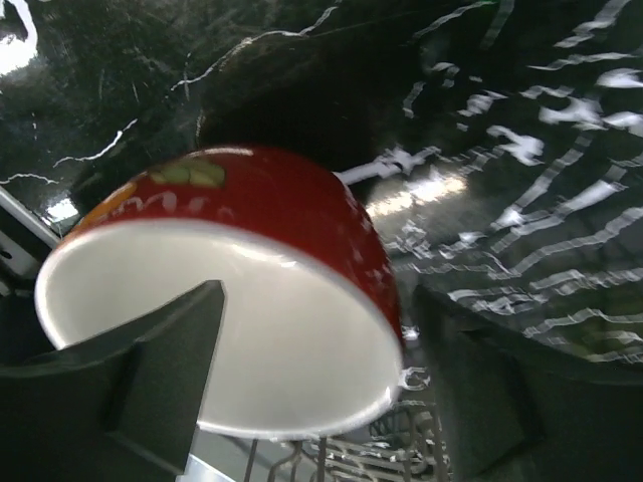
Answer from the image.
### Distance of the spot at 511,96 from the lens?
137 millimeters

### What depth does the camera see the spot at 310,237 at?
92 millimeters

### If I drew a straight line from the spot at 267,35 to the spot at 511,96, how long would it be?
88 millimeters

### Please tell me whether the spot at 267,35 or the spot at 178,383 is farther from the camera.
the spot at 267,35

### For the log: distance between the spot at 500,454 and the spot at 70,142?
192 millimeters

### Find the distance between the spot at 310,237 and the spot at 490,263.
130 millimeters

### So is the spot at 490,263 further from the camera than 100 millimeters, would you say? Reply YES or NO.
YES

### the spot at 70,142 or the spot at 500,454 nearer to camera
the spot at 500,454

